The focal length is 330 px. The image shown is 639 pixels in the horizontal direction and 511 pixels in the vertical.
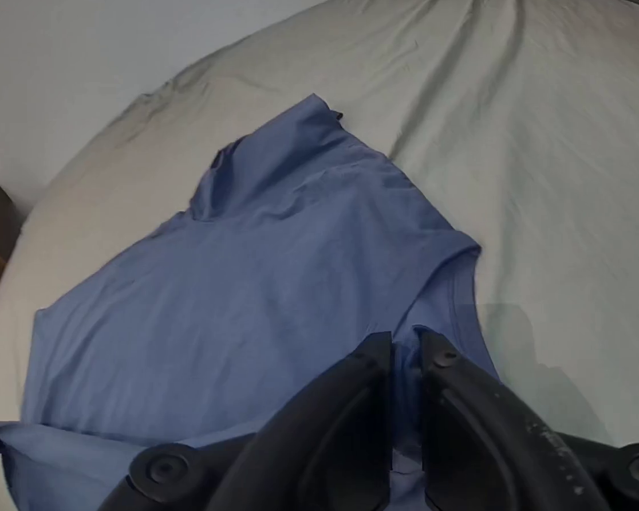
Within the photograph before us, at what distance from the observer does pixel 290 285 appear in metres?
0.259

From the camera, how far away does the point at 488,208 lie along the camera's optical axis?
0.215 meters

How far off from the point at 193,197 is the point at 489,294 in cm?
33.3

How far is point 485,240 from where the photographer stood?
0.204m

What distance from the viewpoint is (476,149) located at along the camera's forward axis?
0.815ft

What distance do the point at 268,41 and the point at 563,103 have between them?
79.4 cm

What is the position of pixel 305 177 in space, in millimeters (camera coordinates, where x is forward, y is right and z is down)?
(319, -15, -76)

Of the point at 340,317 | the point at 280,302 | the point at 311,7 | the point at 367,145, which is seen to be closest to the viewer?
the point at 340,317

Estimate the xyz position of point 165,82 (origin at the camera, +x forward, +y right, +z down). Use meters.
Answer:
(1.018, -0.605, -0.578)

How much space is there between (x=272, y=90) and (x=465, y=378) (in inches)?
21.71

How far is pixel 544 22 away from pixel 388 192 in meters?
0.408

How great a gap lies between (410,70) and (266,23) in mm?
833

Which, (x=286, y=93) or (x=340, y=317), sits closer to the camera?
(x=340, y=317)

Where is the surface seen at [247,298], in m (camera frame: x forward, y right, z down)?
(0.273, -0.061, 0.036)

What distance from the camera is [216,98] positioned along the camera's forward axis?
0.628 meters

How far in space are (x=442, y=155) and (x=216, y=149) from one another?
0.345m

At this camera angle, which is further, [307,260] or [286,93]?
[286,93]

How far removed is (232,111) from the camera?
53.6cm

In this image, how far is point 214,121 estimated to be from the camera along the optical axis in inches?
21.53

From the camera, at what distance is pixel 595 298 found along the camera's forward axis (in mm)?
147

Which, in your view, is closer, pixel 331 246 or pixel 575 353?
pixel 575 353

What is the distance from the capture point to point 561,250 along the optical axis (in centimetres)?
17.2

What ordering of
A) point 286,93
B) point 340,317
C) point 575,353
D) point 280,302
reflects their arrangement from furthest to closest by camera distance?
point 286,93 > point 280,302 > point 340,317 > point 575,353
